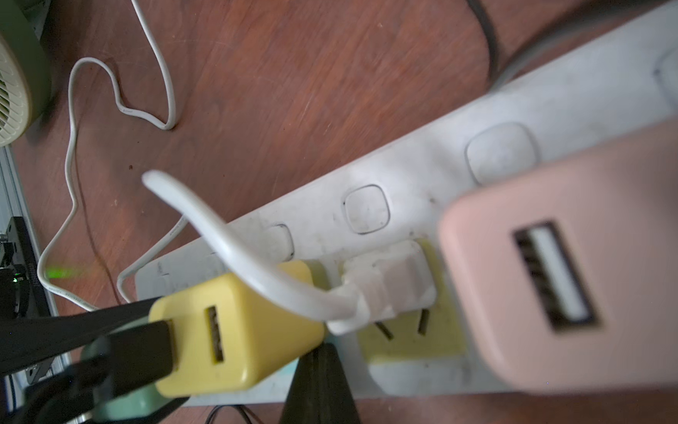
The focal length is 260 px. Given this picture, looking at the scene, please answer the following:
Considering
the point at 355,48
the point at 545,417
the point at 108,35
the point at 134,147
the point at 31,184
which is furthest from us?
the point at 31,184

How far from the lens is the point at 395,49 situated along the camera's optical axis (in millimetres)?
117

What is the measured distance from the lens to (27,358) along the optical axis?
0.327ft

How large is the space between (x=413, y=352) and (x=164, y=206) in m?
0.193

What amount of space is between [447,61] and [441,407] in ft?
0.435

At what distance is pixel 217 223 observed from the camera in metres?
0.059

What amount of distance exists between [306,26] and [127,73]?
0.186m

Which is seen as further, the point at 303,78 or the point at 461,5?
the point at 303,78

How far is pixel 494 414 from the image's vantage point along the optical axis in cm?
10.2

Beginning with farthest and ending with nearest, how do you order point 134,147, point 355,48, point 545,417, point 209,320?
point 134,147, point 355,48, point 545,417, point 209,320

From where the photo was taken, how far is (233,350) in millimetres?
65

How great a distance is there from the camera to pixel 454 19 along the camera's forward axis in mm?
107

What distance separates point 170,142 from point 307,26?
12.9cm

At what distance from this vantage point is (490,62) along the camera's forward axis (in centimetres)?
10.2

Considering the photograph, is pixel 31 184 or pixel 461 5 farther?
pixel 31 184

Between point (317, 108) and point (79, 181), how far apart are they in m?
0.288

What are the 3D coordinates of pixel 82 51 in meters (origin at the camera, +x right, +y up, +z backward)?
(-0.267, 0.156, -0.254)

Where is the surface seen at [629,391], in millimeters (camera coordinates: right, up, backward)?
(91, -53, -87)

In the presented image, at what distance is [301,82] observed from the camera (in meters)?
0.139

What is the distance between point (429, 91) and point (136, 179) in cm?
23.1

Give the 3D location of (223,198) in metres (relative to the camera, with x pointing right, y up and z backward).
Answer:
(-0.075, 0.008, -0.163)

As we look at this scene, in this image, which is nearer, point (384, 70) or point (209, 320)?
point (209, 320)

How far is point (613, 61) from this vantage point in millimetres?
75
